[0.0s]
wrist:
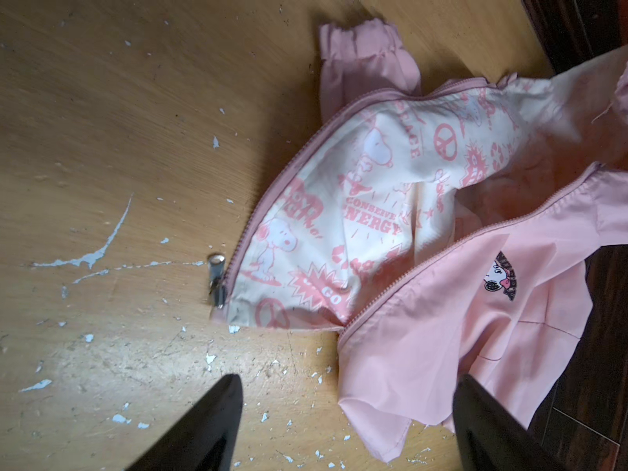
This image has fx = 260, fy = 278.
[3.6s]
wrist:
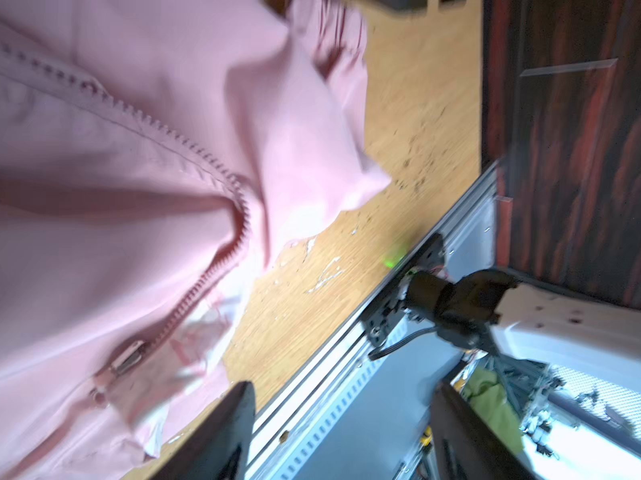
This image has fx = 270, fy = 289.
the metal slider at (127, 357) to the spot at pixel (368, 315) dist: 0.271 metres
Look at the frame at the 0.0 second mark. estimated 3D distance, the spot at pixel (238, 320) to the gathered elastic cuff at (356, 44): 0.224 metres
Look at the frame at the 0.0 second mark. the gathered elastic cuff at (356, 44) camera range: 0.213 metres
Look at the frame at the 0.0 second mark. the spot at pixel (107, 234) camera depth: 0.174 metres
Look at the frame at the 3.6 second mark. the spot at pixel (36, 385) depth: 0.145 metres
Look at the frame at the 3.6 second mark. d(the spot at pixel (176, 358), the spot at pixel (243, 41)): 0.183 metres
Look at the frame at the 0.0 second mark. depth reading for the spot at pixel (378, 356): 0.212 metres
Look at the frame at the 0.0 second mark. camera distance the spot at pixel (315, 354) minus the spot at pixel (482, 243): 0.040 metres
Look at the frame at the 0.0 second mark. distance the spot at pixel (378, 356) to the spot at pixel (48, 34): 0.273 metres
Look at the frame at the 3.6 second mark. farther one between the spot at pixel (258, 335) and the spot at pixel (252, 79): the spot at pixel (258, 335)
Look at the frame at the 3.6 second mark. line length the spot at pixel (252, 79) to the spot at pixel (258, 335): 0.206 metres
